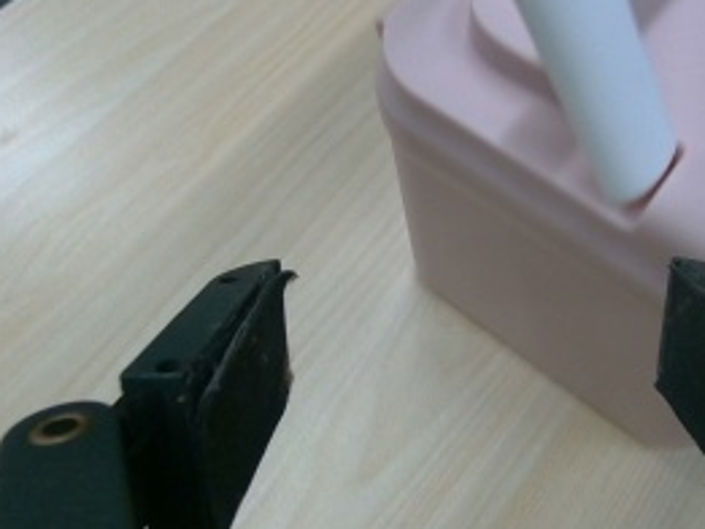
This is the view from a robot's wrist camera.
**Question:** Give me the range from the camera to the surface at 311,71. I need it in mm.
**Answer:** Roughly 334mm.

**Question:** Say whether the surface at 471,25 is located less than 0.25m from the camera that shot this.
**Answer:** Yes.

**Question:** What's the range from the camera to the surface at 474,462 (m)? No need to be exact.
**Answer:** Its depth is about 0.24m.

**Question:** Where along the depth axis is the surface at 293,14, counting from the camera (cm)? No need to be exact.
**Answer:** About 35cm.

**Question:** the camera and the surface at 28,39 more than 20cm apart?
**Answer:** Yes.

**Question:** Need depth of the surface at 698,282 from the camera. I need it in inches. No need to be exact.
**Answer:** About 3in from the camera.

